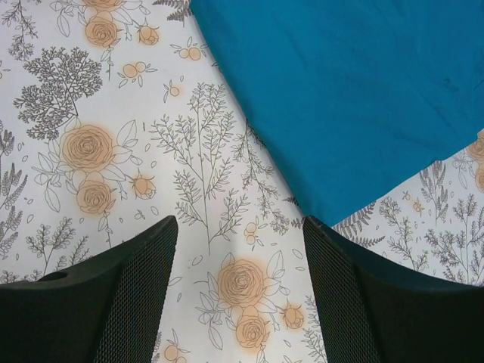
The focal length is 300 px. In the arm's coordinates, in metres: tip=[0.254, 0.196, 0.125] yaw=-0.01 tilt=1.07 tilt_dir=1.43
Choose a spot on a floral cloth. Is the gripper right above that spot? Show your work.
Floral cloth: at (126, 134)
Spot straight below the gripper: (209, 230)
Offset right in the image ≈ -0.073 m
Offset up in the image ≈ 0.080 m
Image right, in the arm's axes = (cos(yaw), sin(yaw)) = (cos(-0.01), sin(-0.01)) = (1.000, -0.010)
Image up, in the arm's axes = (-sin(yaw), cos(yaw)) = (0.010, 1.000)
Move = offset right · image right + offset up · image up = -0.073 · (1.000, -0.010) + 0.080 · (0.010, 1.000) = (-0.072, 0.081) m
Goal = tip + move = (0.254, 0.196) + (-0.072, 0.081) = (0.182, 0.277) m
Length of the move = √((-0.072)² + 0.081²) = 0.108 m
Lined up (within 0.02 m)? 0.108 ≥ 0.02, so no
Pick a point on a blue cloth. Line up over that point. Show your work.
Blue cloth: at (360, 92)
Spot straight below the gripper: (209, 230)
Offset right in the image ≈ 0.142 m
Offset up in the image ≈ 0.134 m
Image right, in the arm's axes = (cos(yaw), sin(yaw)) = (cos(-0.01), sin(-0.01)) = (1.000, -0.010)
Image up, in the arm's axes = (-sin(yaw), cos(yaw)) = (0.010, 1.000)
Move = offset right · image right + offset up · image up = 0.142 · (1.000, -0.010) + 0.134 · (0.010, 1.000) = (0.143, 0.133) m
Goal = tip + move = (0.254, 0.196) + (0.143, 0.133) = (0.397, 0.329) m
Length of the move = √(0.143² + 0.133²) = 0.195 m
Lined up to begin with (within 0.02 m)? 0.195 ≥ 0.02, so no
